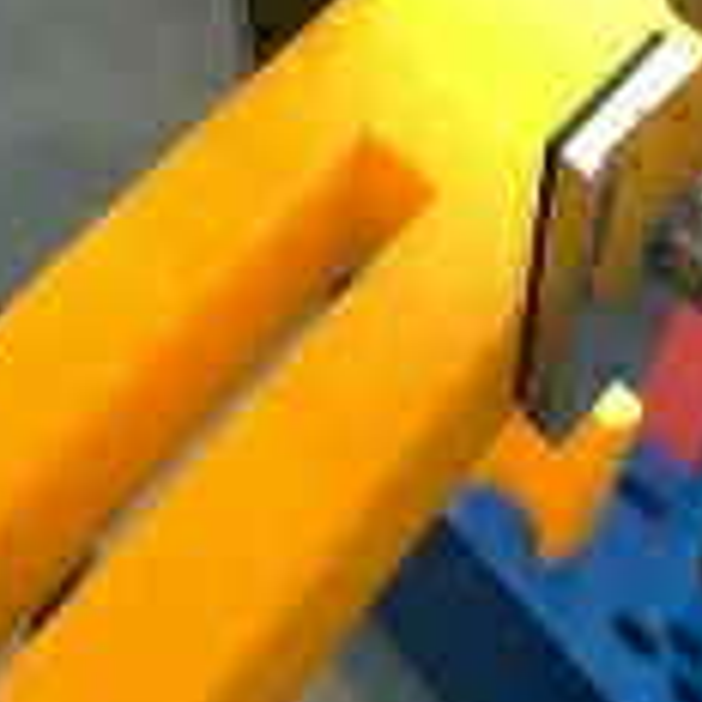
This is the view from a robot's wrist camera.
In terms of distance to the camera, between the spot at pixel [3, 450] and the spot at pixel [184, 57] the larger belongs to the spot at pixel [184, 57].
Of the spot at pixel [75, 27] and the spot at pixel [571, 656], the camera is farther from the spot at pixel [75, 27].
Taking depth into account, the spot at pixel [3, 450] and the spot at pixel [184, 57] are 43 cm apart.
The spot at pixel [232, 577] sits 10 cm from the camera.
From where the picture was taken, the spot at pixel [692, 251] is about 10 cm away.
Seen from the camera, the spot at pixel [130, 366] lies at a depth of 12 cm.
